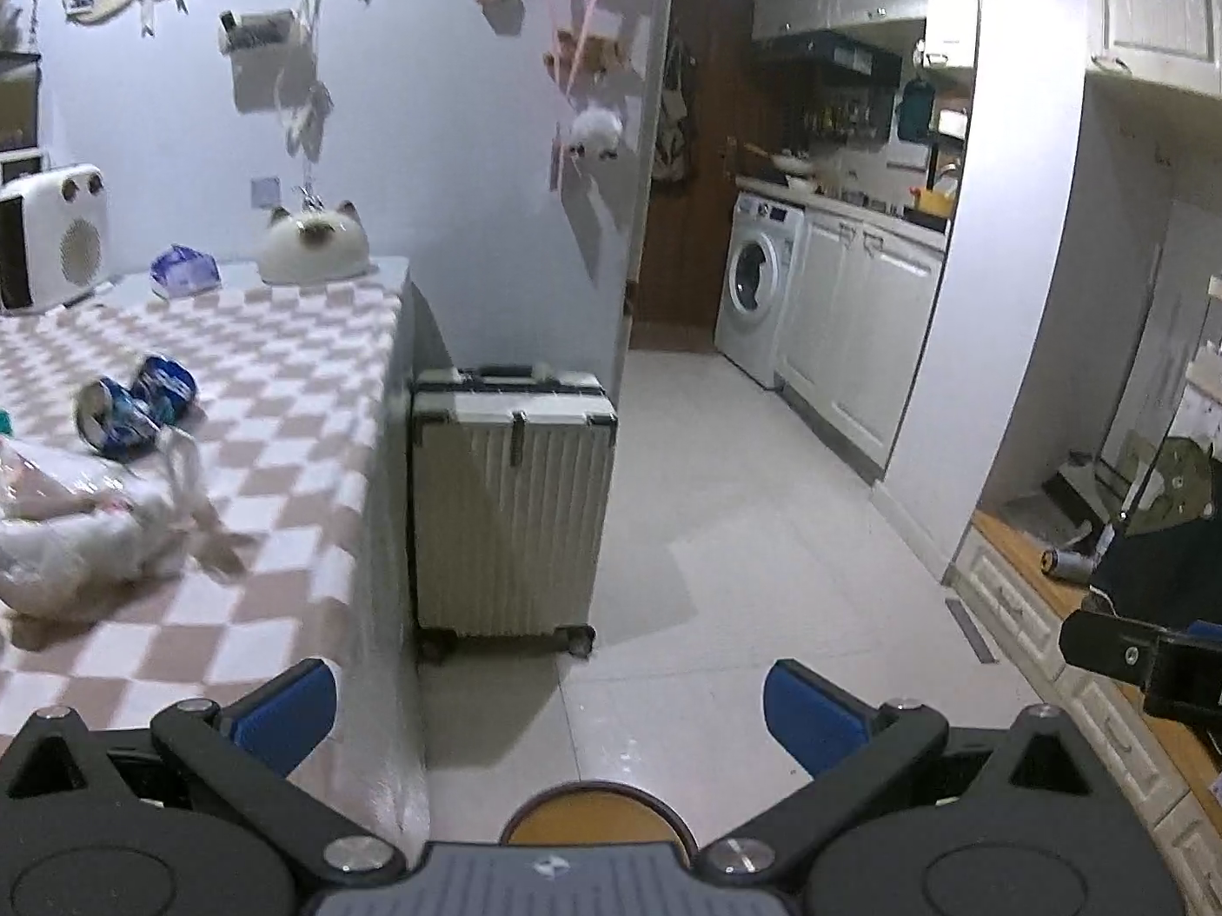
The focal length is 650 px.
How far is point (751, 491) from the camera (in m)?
2.011
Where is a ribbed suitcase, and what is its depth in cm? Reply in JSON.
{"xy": [509, 447], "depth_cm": 106.9}
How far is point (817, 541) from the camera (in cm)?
179.6
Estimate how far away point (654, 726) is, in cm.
120.8
